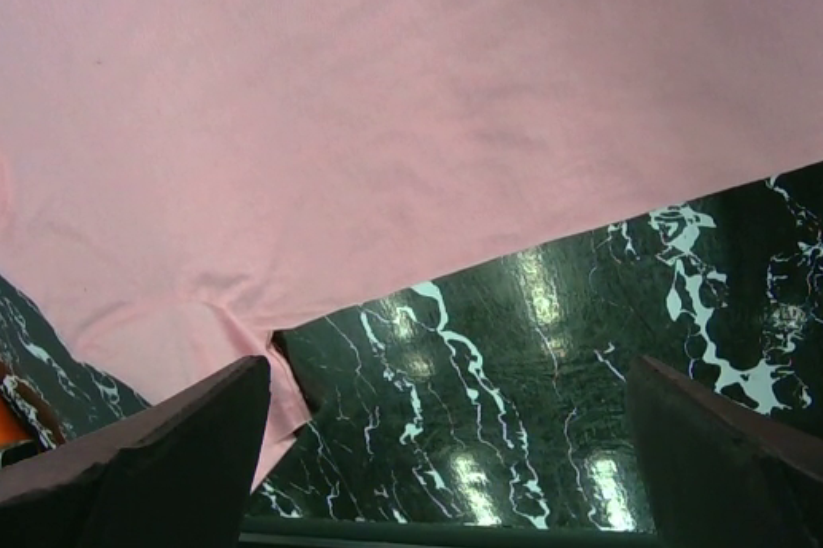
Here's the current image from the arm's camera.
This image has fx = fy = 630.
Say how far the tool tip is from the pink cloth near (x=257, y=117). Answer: 22.9 cm
